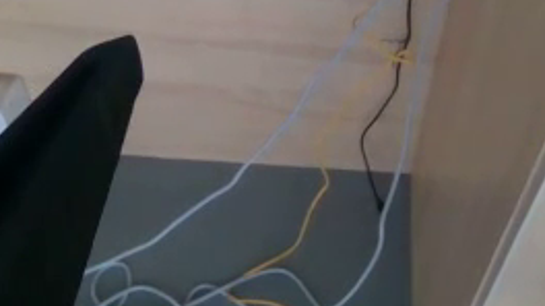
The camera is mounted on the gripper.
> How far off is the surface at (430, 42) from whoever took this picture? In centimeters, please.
104.3cm from the camera.
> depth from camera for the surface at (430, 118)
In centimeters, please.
The depth is 109.1cm.
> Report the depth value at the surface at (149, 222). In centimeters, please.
I'd say 131.2cm.
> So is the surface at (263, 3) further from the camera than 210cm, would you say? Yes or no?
no
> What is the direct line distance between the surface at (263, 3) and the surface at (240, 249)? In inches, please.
roughly 17.9in
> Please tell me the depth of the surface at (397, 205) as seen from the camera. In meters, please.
It's about 1.285m away.
